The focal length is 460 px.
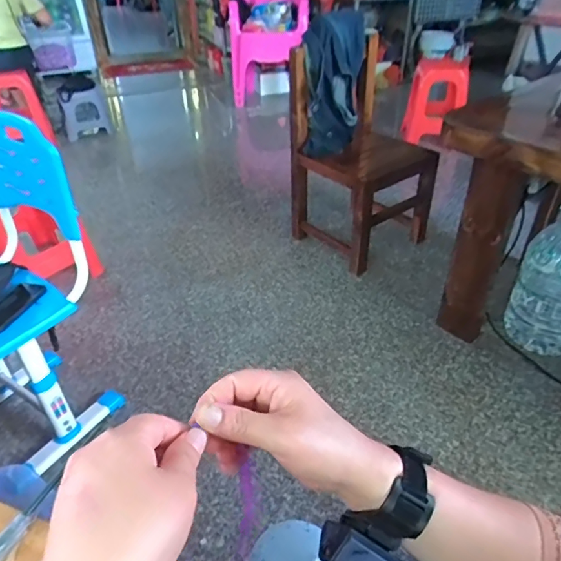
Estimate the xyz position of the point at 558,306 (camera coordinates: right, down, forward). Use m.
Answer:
(0.813, 0.076, 1.356)

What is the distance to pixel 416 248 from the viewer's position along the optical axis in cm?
193.2

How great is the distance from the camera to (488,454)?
1.177 meters

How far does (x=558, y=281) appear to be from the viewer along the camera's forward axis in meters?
1.307

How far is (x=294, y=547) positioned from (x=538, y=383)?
1.073m

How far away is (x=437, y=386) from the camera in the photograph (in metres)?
1.358

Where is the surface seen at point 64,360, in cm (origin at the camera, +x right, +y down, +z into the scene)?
(-68.0, 25.3, 145.6)

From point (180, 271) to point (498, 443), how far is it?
1244mm

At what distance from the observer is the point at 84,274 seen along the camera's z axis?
107.6 centimetres

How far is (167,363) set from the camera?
4.772 feet

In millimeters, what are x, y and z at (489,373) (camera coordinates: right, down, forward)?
(630, 281, 1398)

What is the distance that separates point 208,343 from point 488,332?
37.21 inches

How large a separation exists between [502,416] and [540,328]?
1.040ft

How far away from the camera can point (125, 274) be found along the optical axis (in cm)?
182.1

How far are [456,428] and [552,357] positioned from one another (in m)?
0.458

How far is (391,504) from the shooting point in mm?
339

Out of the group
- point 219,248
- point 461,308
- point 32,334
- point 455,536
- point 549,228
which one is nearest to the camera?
point 455,536

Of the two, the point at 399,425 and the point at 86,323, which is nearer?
the point at 399,425

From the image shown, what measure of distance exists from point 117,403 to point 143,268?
2.237 ft

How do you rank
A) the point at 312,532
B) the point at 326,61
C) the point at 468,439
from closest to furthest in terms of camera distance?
the point at 312,532 → the point at 468,439 → the point at 326,61

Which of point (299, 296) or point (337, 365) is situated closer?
point (337, 365)

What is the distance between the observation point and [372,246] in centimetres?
185.2

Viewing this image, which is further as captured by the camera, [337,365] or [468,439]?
[337,365]
